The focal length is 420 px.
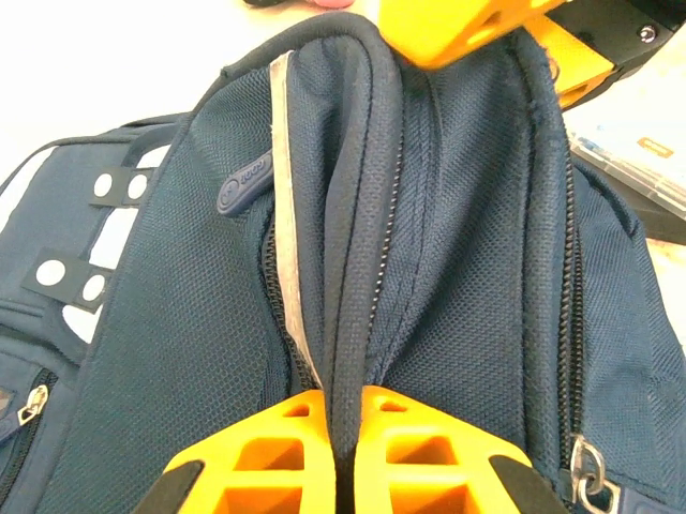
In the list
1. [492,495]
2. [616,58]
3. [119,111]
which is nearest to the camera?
[492,495]

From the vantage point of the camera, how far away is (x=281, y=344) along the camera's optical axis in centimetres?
11.6

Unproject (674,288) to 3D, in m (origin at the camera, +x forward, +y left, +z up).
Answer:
(0.284, -0.229, -0.022)

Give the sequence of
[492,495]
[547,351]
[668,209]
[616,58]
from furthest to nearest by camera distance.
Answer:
1. [668,209]
2. [616,58]
3. [547,351]
4. [492,495]

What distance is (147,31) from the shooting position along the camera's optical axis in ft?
1.865

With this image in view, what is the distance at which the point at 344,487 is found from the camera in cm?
6.7

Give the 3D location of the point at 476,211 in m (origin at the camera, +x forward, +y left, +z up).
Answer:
(0.097, -0.032, 0.011)

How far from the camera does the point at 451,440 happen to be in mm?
67

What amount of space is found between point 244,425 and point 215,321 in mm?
57

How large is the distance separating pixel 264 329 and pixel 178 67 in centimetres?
49.2

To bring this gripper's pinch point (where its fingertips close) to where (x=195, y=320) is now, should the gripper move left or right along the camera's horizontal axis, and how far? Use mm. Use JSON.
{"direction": "left", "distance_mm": 46}

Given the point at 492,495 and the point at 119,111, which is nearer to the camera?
the point at 492,495

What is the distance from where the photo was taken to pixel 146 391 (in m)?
0.132

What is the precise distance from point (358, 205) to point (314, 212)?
2.1 centimetres

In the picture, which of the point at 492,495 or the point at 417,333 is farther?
the point at 417,333

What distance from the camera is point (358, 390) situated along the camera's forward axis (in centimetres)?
7.1

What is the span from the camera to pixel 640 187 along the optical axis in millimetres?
297

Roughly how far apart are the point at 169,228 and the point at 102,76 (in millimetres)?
489

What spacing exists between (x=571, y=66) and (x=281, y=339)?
116mm

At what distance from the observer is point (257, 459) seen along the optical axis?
0.072 meters

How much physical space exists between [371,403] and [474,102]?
2.87 inches

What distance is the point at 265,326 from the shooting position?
0.119 meters

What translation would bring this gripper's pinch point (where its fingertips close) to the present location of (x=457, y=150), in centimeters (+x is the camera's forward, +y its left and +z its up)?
(0.6, -2.6, 6.0)

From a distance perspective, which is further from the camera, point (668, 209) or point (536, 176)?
point (668, 209)

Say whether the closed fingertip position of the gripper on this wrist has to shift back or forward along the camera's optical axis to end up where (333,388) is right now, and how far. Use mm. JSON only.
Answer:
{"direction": "back", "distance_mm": 22}

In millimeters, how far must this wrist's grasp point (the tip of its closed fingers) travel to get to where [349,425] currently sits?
24

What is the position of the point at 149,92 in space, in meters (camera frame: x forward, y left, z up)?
(0.481, 0.219, 0.190)
